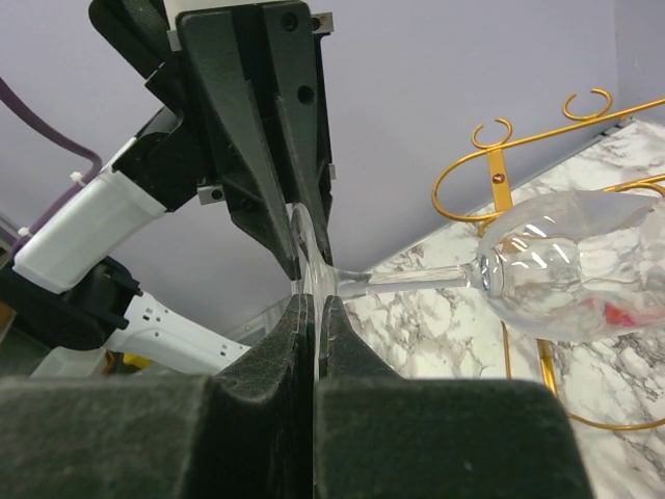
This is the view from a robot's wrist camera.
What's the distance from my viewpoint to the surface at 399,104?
27.4 inches

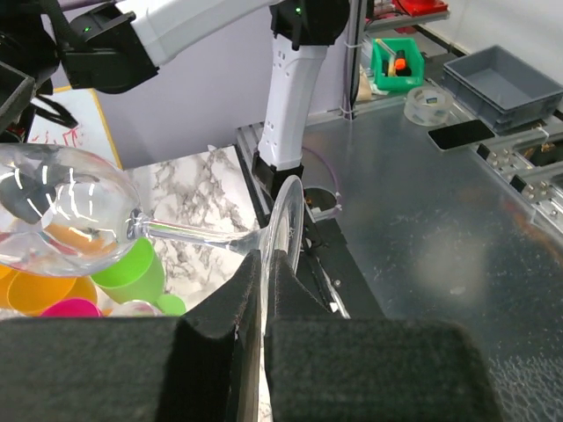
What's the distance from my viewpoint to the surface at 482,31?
97.6 inches

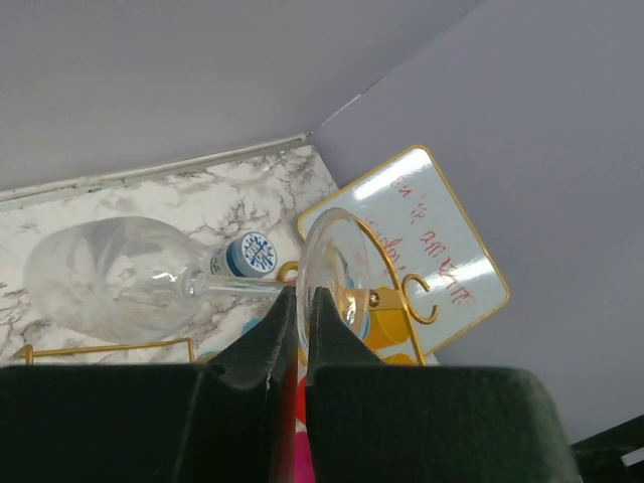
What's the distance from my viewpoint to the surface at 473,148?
31.5 inches

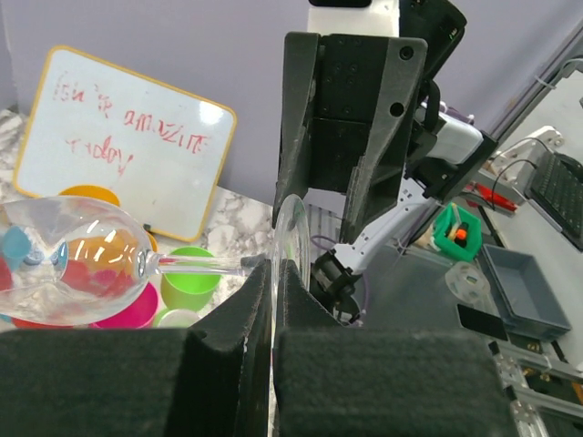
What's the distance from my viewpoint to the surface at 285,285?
4.4 inches

